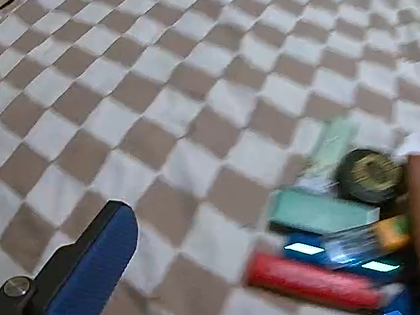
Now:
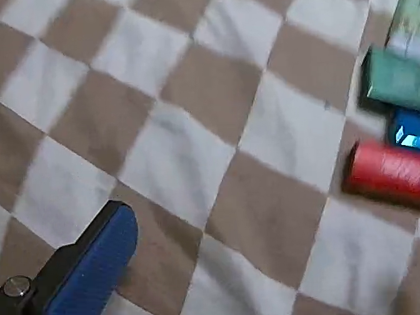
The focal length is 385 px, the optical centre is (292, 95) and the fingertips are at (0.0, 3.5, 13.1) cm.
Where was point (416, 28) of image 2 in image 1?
[322, 168]
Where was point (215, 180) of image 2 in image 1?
[162, 268]
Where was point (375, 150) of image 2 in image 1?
[268, 259]
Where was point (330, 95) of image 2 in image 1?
[245, 219]
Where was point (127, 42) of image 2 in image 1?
[115, 173]
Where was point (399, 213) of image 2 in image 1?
[285, 301]
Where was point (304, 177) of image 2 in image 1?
[219, 272]
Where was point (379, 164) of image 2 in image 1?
[270, 268]
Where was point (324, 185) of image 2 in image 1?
[232, 278]
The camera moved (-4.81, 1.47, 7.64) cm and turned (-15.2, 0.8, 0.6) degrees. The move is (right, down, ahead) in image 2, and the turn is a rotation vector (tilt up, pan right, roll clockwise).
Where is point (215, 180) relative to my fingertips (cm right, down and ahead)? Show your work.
Match in image 1: (162, 268)
Lens distortion: too large to triangulate
Depth ≈ 13.9 cm
Right of the camera ≈ -2.9 cm
Down from the camera ≈ 3.2 cm
Offset = (right, down, depth) − fingertips = (-2.9, 3.2, 13.9) − (0.0, 3.5, 13.1) = (-2.9, -0.3, 0.8) cm
If I closed now, would that point be between the fingertips? maybe
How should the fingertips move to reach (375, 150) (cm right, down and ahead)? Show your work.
Match in image 1: (268, 259)
Lens distortion: noticeable, but triangulation still works here
With the camera's turn undone = (268, 259) rotated by (15.2, -0.8, -0.6) degrees = (266, 149)
Disparity in x = 266 − 375 = -109 px
Pixels from centre = 266 − 292 = -26 px
Depth = (focal length × move right − pixels from centre × move ahead) / disparity = (385 × (-4.81) − (-26) × 7.64) / (-109) = (-1851.85 − (-198.64)) / (-109) = -1653.21 / (-109) = 15.2 cm
Right of the camera = (x − centre x) × depth / focal length = (375 − 292) × 15.2 / 385 = 3.3 cm
Down from the camera = (y − centre y) × depth / focal length = (150 − 95) × 15.2 / 385 = 2.2 cm
Offset = (right, down, depth) − fingertips = (3.3, 2.2, 15.2) − (0.0, 3.5, 13.1) = (3.3, -1.3, 2.1) cm
If I closed now, would that point be between the fingertips? no
